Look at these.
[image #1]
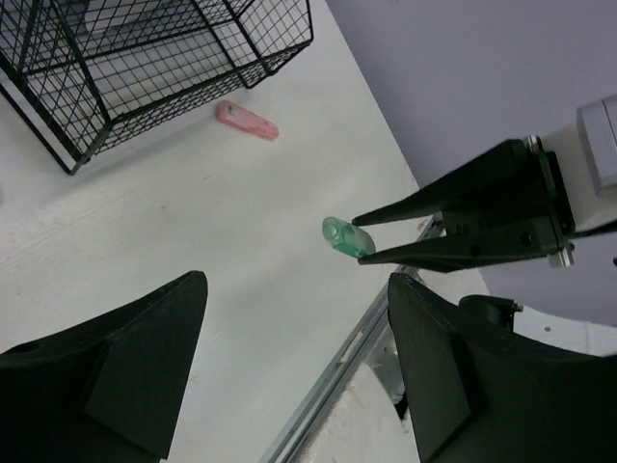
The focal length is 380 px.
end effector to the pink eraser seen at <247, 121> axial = 31.1 centimetres
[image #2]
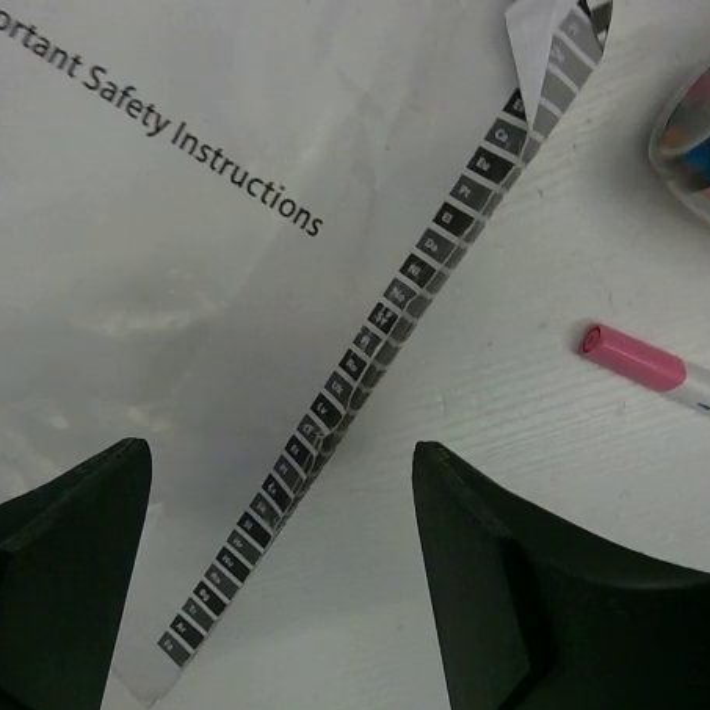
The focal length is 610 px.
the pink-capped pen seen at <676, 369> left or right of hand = Right
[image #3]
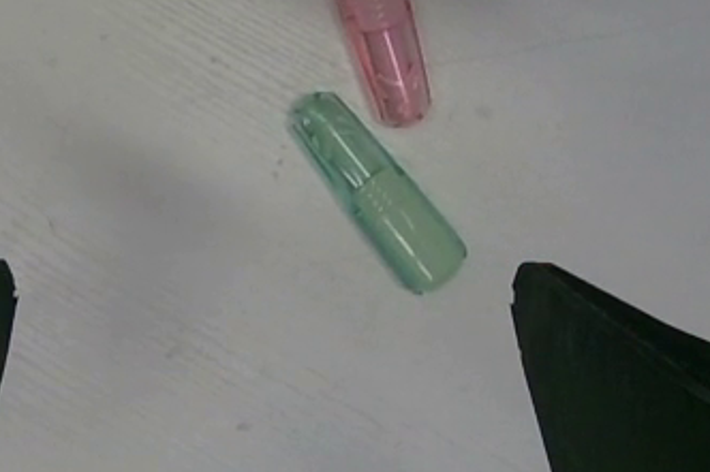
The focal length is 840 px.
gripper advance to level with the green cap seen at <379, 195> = 11.1 centimetres
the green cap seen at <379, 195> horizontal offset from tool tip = 4.2 centimetres right
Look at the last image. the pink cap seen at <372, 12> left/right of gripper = Right
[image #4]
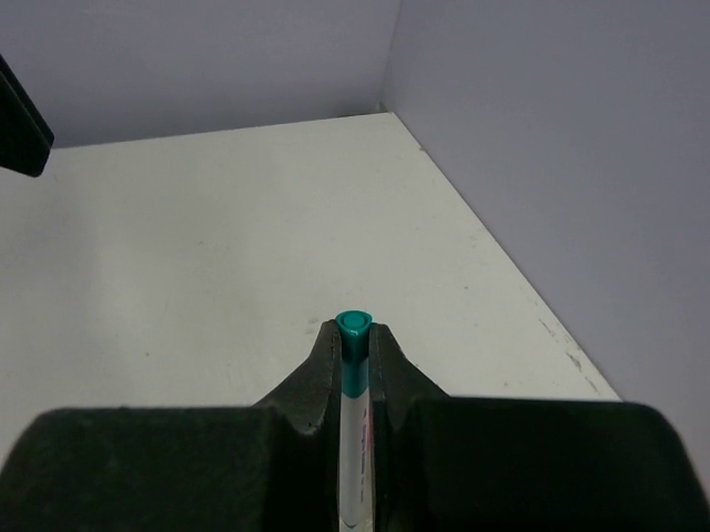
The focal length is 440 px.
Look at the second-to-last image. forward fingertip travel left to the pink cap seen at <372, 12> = 15.6 centimetres
